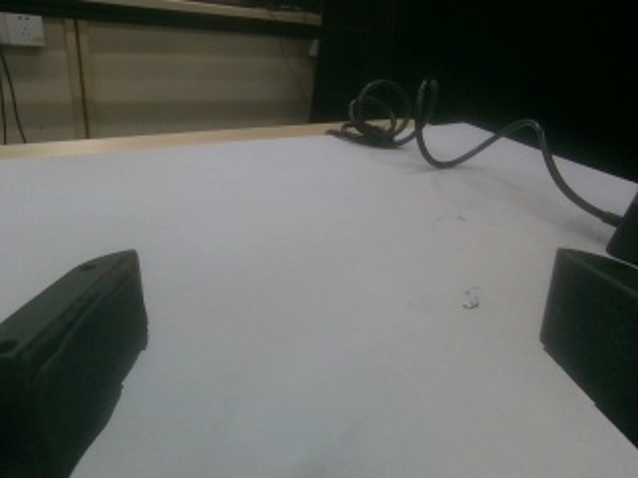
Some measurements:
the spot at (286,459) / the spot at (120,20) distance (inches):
56.0
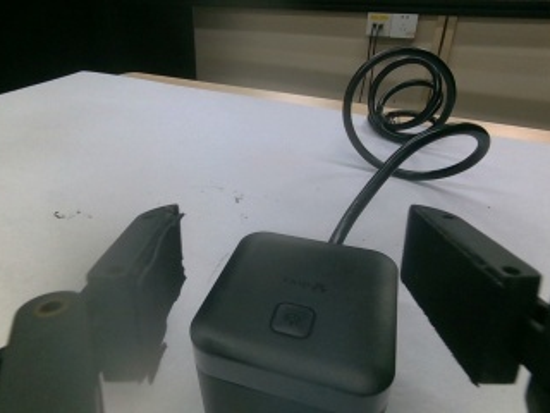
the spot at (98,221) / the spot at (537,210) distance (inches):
12.1
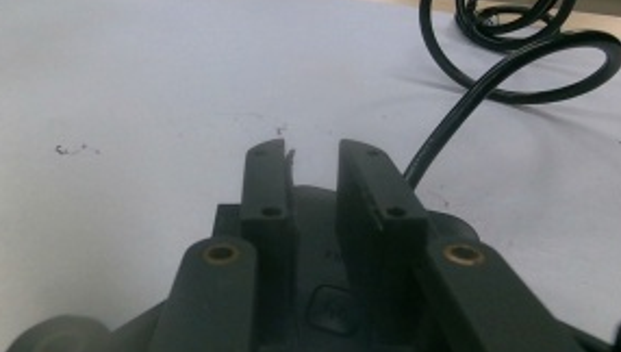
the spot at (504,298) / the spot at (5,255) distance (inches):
8.4
